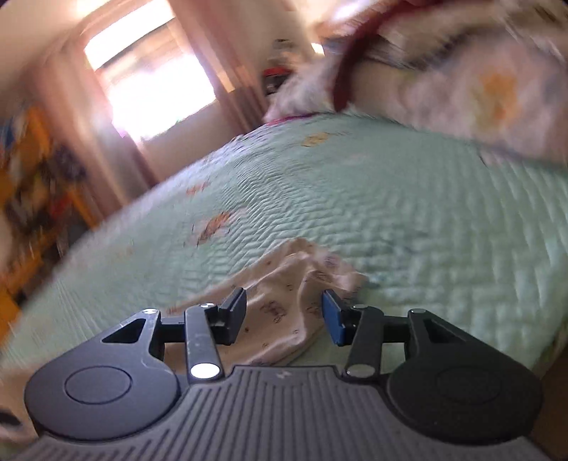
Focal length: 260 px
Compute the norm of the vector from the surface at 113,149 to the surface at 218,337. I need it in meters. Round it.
That's roughly 2.67 meters.
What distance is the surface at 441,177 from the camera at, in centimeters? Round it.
24 centimeters from the camera.
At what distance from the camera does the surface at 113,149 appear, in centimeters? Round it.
Looks like 205 centimeters.
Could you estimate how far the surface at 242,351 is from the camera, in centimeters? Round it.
Estimated at 15 centimeters.
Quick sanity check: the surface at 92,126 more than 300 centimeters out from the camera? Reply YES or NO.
NO
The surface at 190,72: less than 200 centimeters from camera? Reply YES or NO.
NO
